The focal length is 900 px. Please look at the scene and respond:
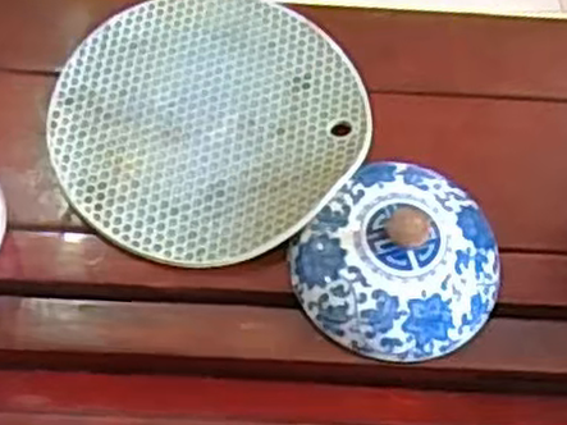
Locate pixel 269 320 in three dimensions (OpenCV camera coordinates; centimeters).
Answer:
(-0.7, 5.1, 42.5)

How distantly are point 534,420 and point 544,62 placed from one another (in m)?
0.198

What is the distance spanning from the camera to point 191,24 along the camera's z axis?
1.615 ft

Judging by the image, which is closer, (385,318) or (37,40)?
(385,318)

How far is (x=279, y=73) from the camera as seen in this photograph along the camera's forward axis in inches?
19.06

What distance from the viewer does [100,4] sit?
0.515m

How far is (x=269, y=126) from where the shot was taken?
46.8 centimetres

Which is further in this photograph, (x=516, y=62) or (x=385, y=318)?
(x=516, y=62)

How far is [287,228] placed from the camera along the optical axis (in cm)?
42.8

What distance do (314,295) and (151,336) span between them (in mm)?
79

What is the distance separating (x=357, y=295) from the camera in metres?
0.409

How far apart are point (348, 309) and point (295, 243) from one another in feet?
0.138

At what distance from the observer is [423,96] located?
485 mm

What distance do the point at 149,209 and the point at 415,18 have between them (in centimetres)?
20.0

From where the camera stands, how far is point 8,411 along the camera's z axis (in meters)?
0.422

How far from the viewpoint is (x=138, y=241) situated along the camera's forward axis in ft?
1.404

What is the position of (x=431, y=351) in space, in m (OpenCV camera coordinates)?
(0.067, 0.063, 0.414)

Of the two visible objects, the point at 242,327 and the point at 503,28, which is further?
the point at 503,28

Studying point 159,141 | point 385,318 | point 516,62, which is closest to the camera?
point 385,318

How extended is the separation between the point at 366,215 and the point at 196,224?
0.082 metres

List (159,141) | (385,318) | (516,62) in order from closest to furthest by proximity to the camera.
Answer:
(385,318), (159,141), (516,62)

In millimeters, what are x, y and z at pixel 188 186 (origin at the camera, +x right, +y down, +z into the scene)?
(-47, -13, 447)

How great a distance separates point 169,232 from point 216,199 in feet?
0.097
